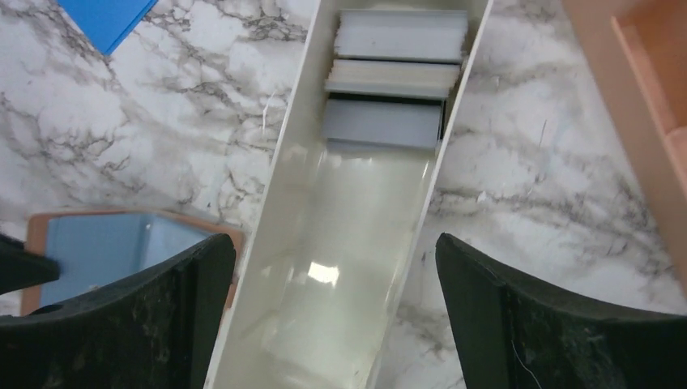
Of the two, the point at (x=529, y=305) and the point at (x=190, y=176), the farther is the point at (x=190, y=176).
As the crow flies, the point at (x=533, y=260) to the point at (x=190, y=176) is 29.7 centimeters.
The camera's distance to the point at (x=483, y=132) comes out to 27.2 centimeters.
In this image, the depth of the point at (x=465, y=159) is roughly 27.4 centimeters.
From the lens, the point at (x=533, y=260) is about 26.4 centimeters away.
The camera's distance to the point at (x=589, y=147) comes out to 25.7 centimeters.
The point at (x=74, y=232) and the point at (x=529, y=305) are 30.2 centimeters apart.
